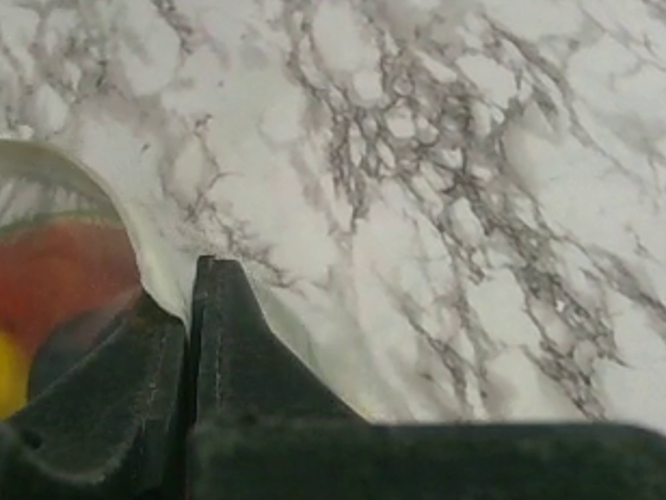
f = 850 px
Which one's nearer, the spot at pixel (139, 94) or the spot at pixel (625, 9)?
The spot at pixel (139, 94) is closer to the camera.

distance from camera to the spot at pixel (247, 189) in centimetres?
That's 59.1 cm.

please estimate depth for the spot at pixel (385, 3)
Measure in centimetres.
Around 71.5 cm.

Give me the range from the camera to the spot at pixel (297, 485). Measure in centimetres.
Estimated at 3.2 cm.

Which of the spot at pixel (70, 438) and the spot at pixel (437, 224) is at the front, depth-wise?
The spot at pixel (70, 438) is in front.

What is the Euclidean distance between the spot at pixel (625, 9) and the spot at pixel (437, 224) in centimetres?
About 31.7 cm, straight-line.

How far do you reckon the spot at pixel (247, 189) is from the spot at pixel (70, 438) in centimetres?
Close to 52.2 cm.

